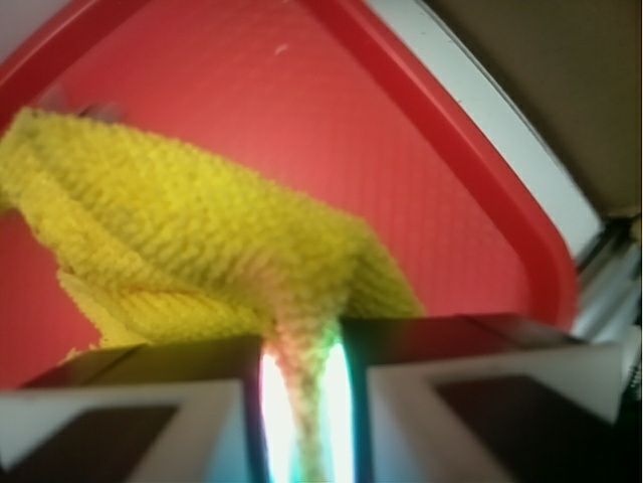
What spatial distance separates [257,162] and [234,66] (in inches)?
1.86

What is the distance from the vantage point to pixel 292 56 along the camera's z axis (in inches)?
6.21

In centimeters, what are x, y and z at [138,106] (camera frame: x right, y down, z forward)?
(-7.8, -6.5, 15.0)

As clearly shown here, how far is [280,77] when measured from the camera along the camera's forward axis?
157 millimetres

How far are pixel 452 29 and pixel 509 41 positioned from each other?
31 millimetres

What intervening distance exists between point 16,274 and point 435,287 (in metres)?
0.201

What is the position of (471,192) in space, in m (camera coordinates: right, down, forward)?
(0.085, -0.027, 0.166)

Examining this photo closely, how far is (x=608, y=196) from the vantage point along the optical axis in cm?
17.4

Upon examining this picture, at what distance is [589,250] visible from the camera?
179 mm

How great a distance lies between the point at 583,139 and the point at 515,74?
0.050 m

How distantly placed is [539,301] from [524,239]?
35 mm

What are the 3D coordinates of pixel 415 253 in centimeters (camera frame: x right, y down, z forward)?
(5.4, 0.3, 16.3)

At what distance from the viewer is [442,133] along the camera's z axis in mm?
158

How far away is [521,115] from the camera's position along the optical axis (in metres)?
0.175

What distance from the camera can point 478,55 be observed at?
17.1 cm

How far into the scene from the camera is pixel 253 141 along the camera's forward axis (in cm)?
15.6

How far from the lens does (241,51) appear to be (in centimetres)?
15.5

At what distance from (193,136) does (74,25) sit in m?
0.078
